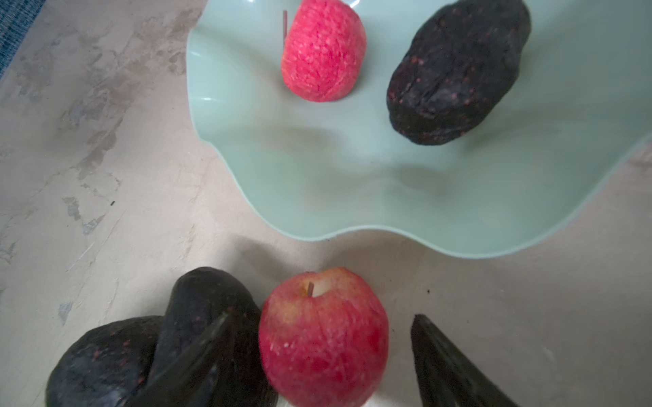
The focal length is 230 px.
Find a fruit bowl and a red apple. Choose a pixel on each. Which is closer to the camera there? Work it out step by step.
Fruit bowl: pixel (329, 174), depth ≈ 13.3 cm
Red apple: pixel (324, 325), depth ≈ 8.5 cm
Depths: 8.5 < 13.3
Closer to the camera: red apple
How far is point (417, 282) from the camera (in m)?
0.129
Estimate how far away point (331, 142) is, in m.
0.157
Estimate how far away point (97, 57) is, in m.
0.292
